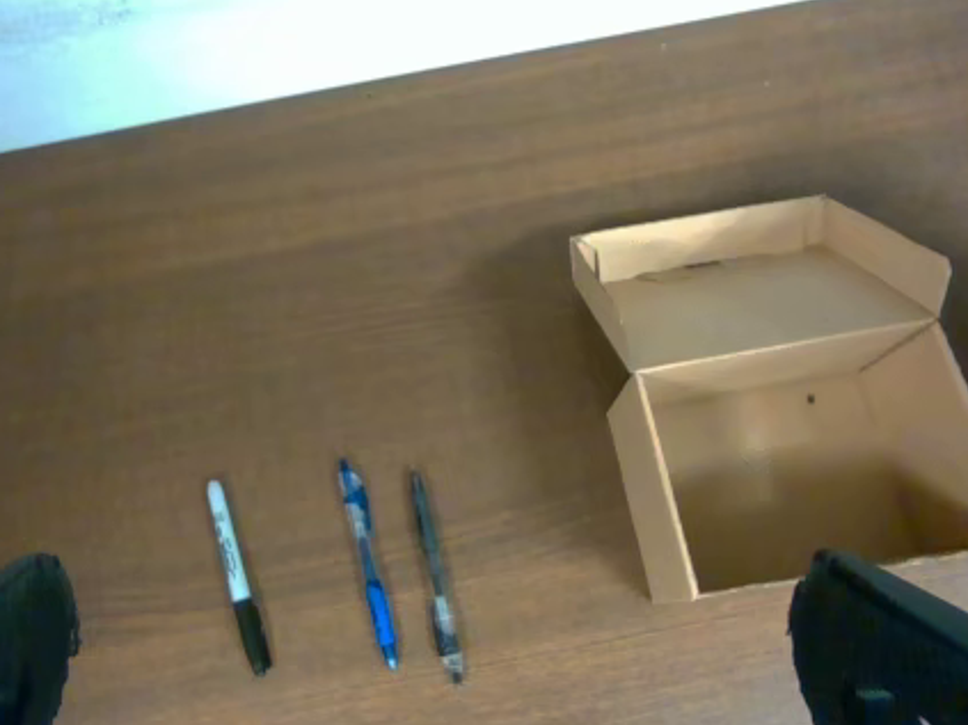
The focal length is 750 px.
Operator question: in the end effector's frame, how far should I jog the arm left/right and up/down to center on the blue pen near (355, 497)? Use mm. 66 millimeters left / 269 millimeters down
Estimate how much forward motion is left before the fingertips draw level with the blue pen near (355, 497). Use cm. approximately 35.2 centimeters
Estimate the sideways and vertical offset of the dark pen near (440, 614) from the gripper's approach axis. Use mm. 5 millimeters left / 321 millimeters down
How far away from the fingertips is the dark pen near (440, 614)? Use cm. approximately 43.5 centimeters
